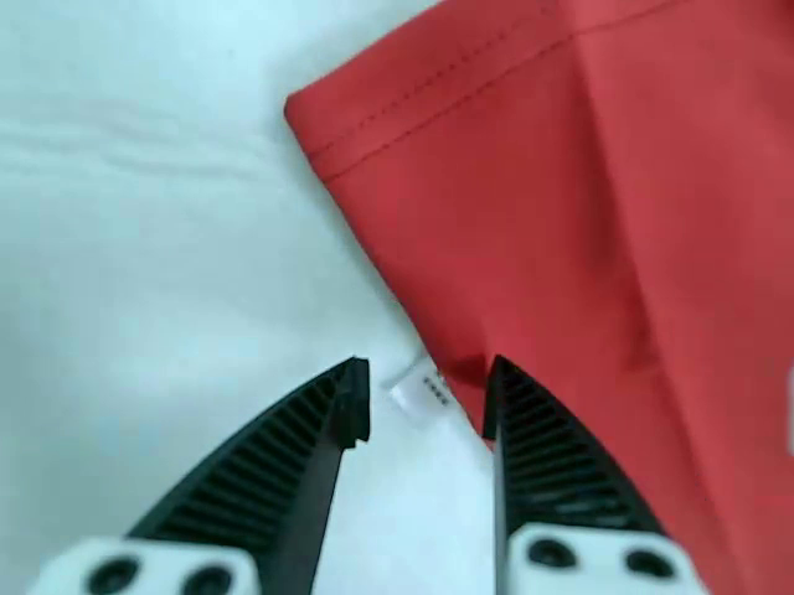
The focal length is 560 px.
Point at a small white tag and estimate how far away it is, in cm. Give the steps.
Pixel: (423, 396)
Edge pixels: (407, 372), (437, 417)
Apparent size = sqrt((437 - 407)^2 + (417 - 372)^2) = 54 px
Actual size: about 1.4 cm
Distance = focal length * actual size / apparent size = 560 * 1.4 / 54 = 14.5 cm
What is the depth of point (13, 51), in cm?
12.5
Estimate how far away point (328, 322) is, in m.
0.137
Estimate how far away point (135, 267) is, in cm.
13.7
